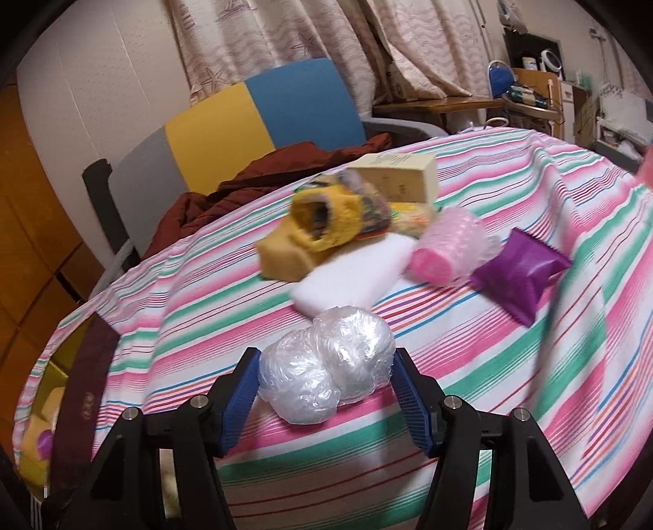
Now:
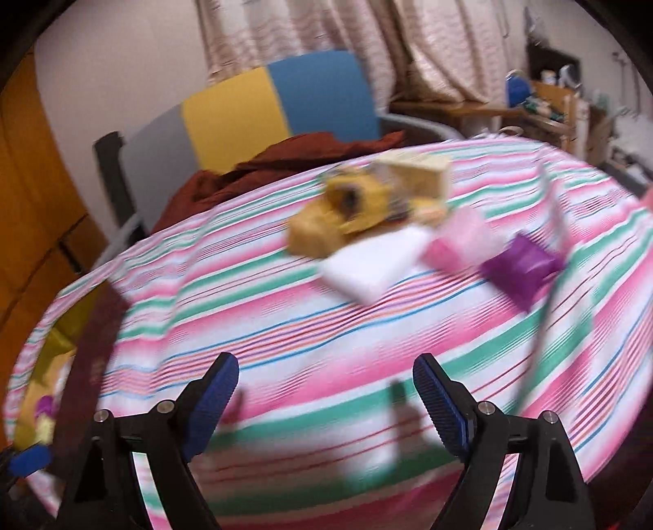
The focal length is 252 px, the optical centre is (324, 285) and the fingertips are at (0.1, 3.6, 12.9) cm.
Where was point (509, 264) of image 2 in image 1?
[506, 268]
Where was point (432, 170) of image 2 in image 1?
[413, 171]
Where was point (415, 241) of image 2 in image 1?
[398, 252]
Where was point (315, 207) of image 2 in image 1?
[288, 224]
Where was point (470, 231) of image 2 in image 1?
[460, 234]
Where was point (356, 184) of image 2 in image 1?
[325, 195]
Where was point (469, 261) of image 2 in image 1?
[460, 269]
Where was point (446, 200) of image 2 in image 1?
[433, 201]
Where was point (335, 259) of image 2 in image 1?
[308, 282]
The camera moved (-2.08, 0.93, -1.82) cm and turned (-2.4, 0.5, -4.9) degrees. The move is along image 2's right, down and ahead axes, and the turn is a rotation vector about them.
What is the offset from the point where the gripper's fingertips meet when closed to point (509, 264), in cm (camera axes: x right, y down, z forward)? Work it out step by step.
In image 1: (506, 268)
Lens distortion: too large to triangulate
Depth by eye ≈ 14.8 cm
Right of the camera ≈ 13.6 cm
Down from the camera ≈ -1.6 cm
Offset = (right, down, depth) − fingertips = (13.6, -1.6, 14.8) − (0.1, 3.6, 12.9) = (13.5, -5.2, 1.9) cm
Between the fingers? no
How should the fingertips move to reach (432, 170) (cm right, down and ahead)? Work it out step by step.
In image 1: (413, 171)
Lens distortion: too large to triangulate
Depth by eye ≈ 23.9 cm
Right of the camera ≈ 11.8 cm
Down from the camera ≈ -12.7 cm
Offset = (right, down, depth) − fingertips = (11.8, -12.7, 23.9) − (0.1, 3.6, 12.9) = (11.7, -16.3, 11.0) cm
Between the fingers? no
